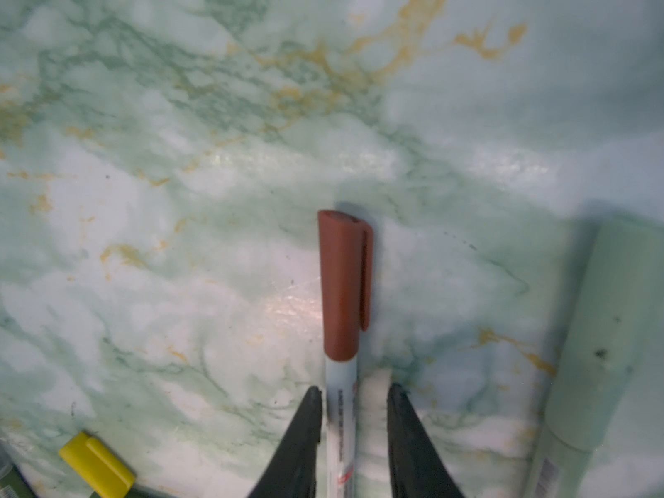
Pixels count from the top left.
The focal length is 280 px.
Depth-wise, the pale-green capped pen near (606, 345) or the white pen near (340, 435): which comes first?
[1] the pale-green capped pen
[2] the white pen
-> [1]
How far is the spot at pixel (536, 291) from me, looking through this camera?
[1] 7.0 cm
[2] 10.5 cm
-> [1]
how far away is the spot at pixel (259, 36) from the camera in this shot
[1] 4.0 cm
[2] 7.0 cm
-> [2]
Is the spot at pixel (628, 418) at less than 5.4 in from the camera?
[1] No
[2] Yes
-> [2]
